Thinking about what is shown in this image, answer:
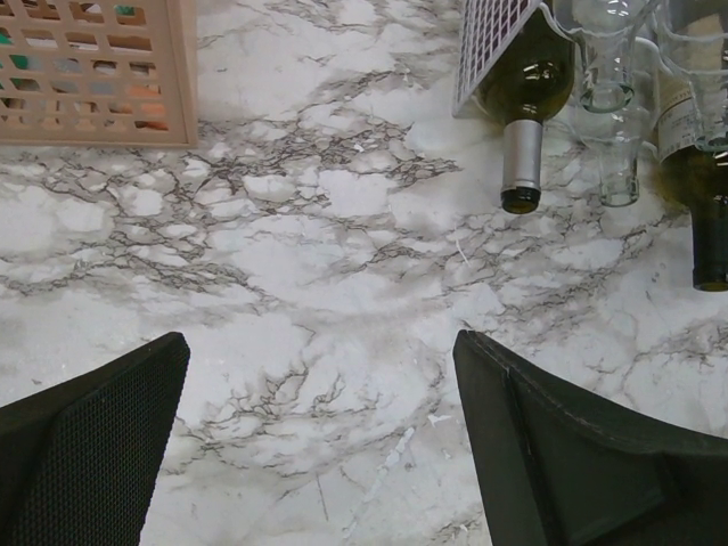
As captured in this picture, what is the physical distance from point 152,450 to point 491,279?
0.330m

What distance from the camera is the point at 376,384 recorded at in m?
0.360

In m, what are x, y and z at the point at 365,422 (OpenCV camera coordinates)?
(0.000, 0.106, 0.350)

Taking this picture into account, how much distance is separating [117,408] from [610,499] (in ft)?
0.301

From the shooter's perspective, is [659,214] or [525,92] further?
[659,214]

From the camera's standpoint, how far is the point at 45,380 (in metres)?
0.305

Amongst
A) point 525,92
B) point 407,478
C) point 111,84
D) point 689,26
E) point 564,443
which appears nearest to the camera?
point 564,443

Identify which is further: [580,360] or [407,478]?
[580,360]

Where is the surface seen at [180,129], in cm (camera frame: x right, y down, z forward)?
(-13.1, -10.2, 34.7)

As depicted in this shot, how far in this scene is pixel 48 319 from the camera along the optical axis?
31.5cm

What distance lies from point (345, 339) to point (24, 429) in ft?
0.956

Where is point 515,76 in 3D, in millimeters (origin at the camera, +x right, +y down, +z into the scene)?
(118, -153, 390)

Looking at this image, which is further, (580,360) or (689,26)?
(689,26)

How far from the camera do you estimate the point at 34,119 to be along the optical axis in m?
0.318

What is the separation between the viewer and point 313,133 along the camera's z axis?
40.2cm

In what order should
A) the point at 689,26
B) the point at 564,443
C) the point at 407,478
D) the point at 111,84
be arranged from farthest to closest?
the point at 689,26, the point at 407,478, the point at 111,84, the point at 564,443

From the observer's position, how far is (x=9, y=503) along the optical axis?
0.222 ft

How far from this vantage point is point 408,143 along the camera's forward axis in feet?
1.388

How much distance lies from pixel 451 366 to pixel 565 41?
0.872 ft

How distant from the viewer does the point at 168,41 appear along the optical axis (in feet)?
0.874

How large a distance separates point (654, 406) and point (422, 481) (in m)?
0.213

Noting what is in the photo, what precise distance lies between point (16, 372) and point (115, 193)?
5.35 inches

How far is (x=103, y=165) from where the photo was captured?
35.1 cm
